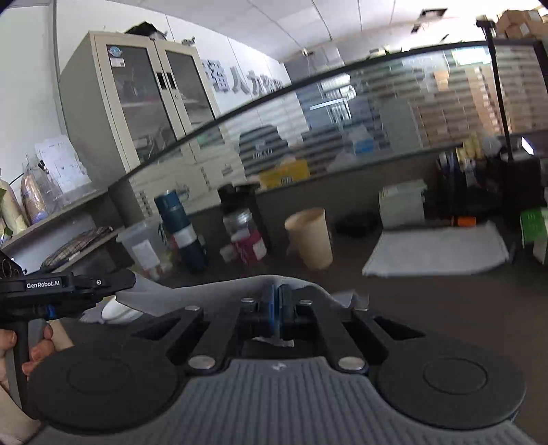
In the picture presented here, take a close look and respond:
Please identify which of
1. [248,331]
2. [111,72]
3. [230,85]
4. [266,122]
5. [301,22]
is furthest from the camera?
[301,22]

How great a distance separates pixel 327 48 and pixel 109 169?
459.8cm

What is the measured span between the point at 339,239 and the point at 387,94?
0.331 metres

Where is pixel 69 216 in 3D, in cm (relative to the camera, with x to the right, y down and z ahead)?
(-96.3, -4.9, 89.1)

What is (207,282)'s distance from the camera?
57.5cm

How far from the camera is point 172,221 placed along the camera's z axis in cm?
60.7

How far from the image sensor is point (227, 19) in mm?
2175

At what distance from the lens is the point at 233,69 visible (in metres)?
2.558

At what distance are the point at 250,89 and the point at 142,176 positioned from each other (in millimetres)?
2565

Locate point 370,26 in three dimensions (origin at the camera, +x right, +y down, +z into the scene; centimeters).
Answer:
(160.6, -344.7, 314.1)

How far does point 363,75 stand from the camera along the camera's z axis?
439 mm

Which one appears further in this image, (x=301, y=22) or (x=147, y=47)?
(x=301, y=22)

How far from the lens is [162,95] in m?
1.034

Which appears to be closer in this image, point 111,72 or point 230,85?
point 111,72

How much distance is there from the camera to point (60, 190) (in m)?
0.714

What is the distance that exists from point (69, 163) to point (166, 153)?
58.4 centimetres

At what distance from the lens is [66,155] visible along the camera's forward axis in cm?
81.3

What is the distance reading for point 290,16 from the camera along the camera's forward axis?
249.6 centimetres

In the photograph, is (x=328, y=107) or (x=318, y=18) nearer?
(x=328, y=107)

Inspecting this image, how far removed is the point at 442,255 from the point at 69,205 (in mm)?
1106

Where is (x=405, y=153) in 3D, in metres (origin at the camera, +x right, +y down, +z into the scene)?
(0.274, -0.157, 0.476)

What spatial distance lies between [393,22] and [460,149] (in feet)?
14.959

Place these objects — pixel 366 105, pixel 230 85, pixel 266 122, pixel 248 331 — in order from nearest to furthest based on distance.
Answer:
1. pixel 248 331
2. pixel 366 105
3. pixel 266 122
4. pixel 230 85
